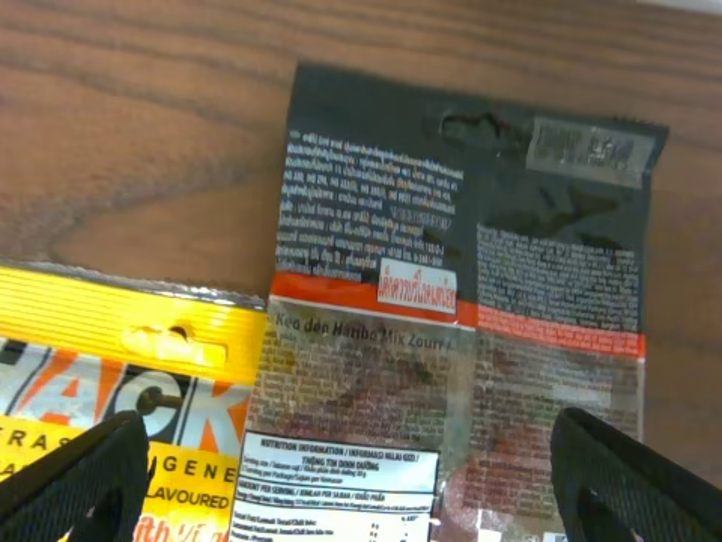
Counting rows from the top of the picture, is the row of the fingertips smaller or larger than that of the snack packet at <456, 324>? larger
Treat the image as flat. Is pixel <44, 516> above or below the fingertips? below
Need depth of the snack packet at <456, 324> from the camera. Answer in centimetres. 13.5 centimeters
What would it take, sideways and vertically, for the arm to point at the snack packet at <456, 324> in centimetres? right: 3.1 centimeters; up: 0.1 centimeters
